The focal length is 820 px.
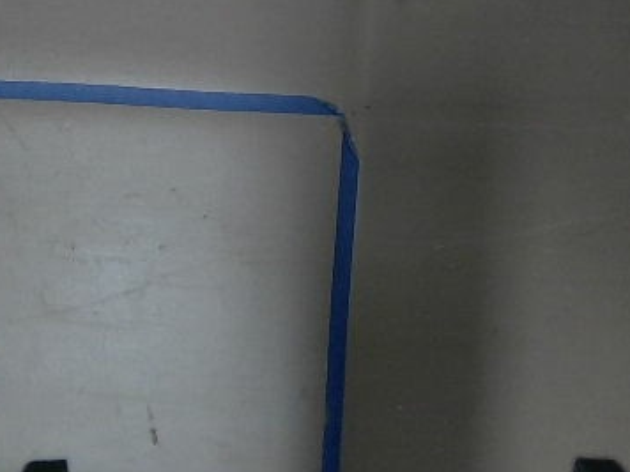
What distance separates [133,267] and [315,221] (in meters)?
0.105

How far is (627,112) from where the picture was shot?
449 millimetres

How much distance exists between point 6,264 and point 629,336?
351 millimetres

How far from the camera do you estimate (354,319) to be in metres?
0.466

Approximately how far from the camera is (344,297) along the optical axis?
464mm

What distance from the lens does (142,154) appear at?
44.4 cm

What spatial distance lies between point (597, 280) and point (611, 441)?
9.5cm

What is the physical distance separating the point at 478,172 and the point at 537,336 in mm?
99

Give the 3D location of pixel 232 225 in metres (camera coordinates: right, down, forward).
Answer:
(-0.046, -0.006, 0.453)

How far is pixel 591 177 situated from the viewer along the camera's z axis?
45.5 cm

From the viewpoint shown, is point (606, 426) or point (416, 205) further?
point (606, 426)

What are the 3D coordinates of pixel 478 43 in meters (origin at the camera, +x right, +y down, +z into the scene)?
(0.087, -0.103, 0.439)

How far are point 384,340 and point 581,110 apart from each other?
0.542 ft

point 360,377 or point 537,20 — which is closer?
point 537,20

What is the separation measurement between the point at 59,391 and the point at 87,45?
19.7 centimetres

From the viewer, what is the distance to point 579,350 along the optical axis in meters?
0.475

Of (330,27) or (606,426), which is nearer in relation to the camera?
(330,27)

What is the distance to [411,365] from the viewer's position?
18.61 inches

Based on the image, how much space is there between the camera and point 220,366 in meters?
0.469

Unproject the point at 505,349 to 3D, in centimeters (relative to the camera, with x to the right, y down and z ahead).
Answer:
(10.6, 6.3, 47.3)

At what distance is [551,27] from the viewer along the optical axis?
43.9 centimetres
